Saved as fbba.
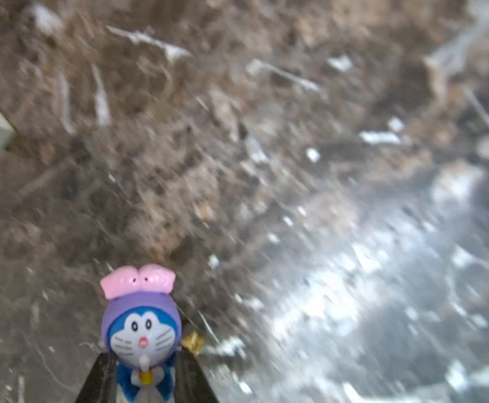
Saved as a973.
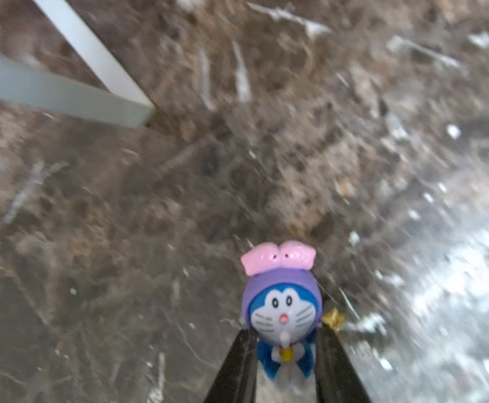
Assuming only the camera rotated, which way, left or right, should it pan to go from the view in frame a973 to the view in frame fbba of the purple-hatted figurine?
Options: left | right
right

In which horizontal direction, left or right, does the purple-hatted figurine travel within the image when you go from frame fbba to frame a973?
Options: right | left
right

